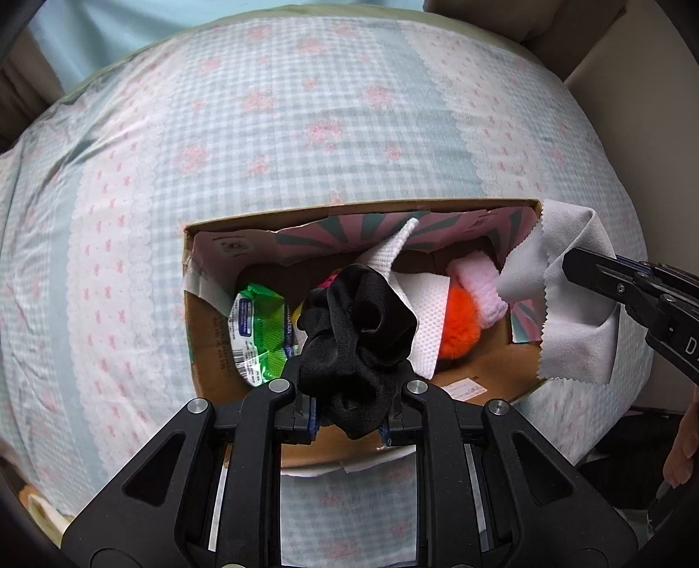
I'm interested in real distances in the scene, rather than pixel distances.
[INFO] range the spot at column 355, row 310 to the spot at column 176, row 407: 10.4 in
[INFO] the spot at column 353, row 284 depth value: 3.5 in
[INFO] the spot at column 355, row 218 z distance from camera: 7.7 in
